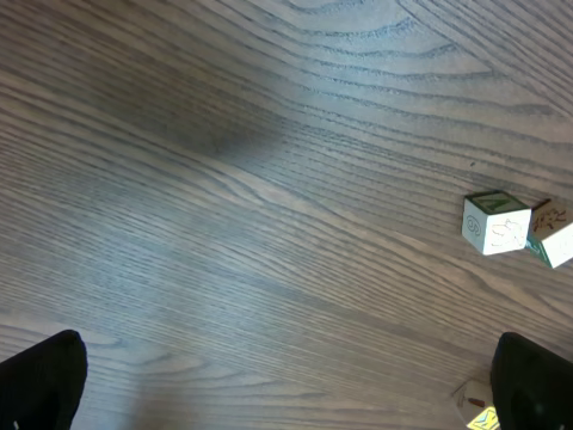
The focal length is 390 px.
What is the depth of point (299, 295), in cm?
29.3
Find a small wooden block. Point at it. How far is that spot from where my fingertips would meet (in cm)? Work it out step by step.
Where the fingertips would meet: at (279, 353), depth ≈ 9.5 cm
Small wooden block: at (559, 232), depth ≈ 25.7 cm
Forward = object depth - fingertip depth = 25.7 - 9.5 = 16.2 cm
Right of the fingertips ≈ 18.5 cm
Down from the fingertips ≈ -2.3 cm
Straight-line distance = √(forward² + right² + down²) = √(16.2² + 18.5² + (-2.3)²) = 24.7 cm
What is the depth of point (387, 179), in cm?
25.8
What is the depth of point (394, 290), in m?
0.302
